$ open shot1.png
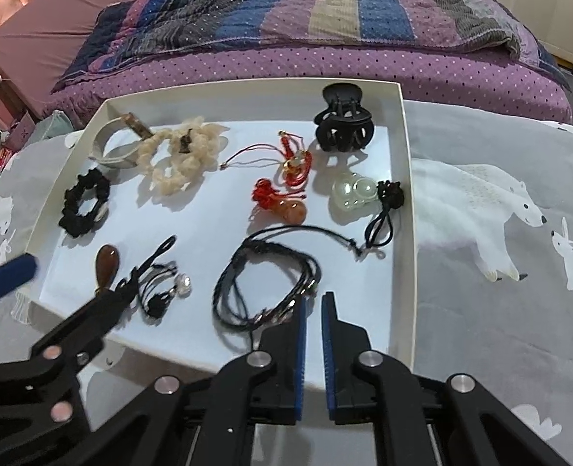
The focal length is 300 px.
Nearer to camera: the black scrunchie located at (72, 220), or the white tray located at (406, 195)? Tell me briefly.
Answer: Going with the white tray.
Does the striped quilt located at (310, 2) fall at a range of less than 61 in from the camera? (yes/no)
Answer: Yes
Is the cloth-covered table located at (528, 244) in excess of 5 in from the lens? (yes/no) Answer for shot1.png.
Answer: Yes
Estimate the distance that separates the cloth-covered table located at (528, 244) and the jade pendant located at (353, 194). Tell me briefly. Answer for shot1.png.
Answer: About 5.7 in, straight-line.
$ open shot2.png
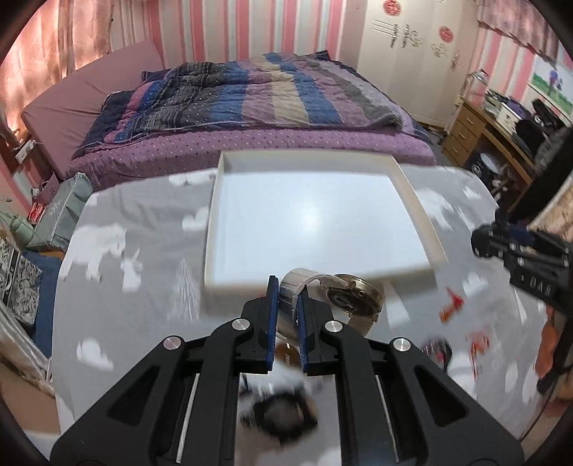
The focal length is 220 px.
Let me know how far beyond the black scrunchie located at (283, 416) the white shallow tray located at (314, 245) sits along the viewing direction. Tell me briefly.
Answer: Looks like 5.0 in.
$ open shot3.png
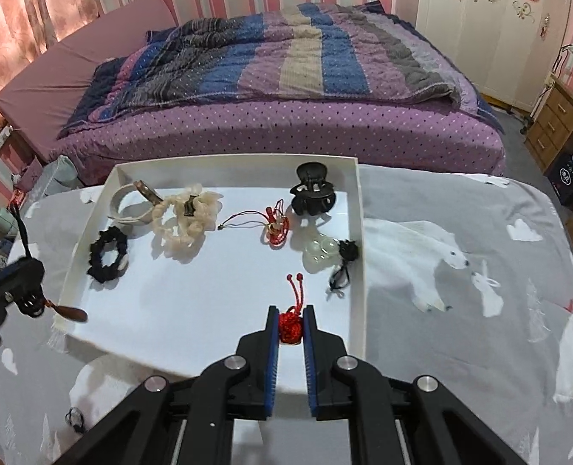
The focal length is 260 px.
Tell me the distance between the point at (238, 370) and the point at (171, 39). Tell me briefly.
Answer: Around 72.1 in.
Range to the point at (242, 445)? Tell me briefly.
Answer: 6.6 in or so.
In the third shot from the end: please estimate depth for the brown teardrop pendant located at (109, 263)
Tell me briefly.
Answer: It's about 8.3 in away.
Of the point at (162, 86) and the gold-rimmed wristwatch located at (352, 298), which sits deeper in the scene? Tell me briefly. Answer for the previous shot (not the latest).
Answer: The farther one is the point at (162, 86).
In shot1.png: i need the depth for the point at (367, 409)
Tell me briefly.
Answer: Around 2.5 in.
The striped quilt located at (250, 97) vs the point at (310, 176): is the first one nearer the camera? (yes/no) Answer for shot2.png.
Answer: No
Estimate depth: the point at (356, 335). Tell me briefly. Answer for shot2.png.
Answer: 2.8 in, roughly.
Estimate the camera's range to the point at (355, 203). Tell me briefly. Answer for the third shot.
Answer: That's 10.2 in.
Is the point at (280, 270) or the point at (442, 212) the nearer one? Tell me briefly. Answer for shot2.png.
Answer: That would be the point at (280, 270).
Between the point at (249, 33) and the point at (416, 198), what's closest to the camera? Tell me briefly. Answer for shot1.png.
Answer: I'd say the point at (416, 198).
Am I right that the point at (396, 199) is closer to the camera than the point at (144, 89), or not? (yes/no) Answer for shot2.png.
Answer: Yes
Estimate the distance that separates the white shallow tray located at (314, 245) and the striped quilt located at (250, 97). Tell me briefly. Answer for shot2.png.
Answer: It comes to 43.9 in.
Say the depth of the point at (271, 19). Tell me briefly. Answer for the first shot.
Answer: The depth is 31.8 in.
